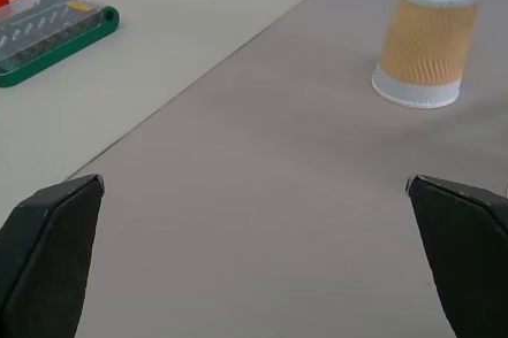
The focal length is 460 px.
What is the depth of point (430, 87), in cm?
37.2
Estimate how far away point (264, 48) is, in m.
0.467
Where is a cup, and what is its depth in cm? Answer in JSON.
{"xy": [418, 74], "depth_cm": 36.9}
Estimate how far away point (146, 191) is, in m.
0.312
